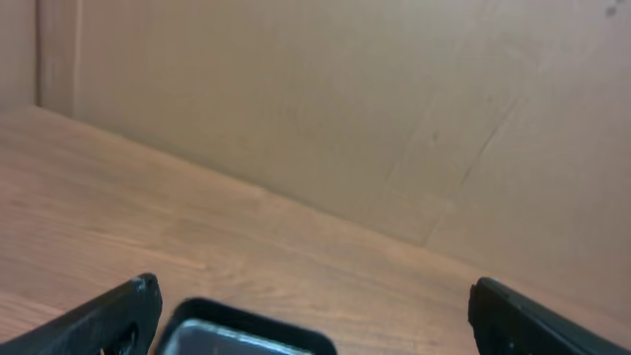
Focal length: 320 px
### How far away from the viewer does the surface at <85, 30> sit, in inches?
Close to 22.9 inches.

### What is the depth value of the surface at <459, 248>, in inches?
Depth: 28.2 inches.

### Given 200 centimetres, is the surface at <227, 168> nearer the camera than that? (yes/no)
yes

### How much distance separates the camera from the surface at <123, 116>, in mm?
Roughly 646 millimetres from the viewpoint.

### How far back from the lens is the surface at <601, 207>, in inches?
25.6 inches or so.

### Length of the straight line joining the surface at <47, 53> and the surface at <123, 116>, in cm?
About 17.1 centimetres apart.

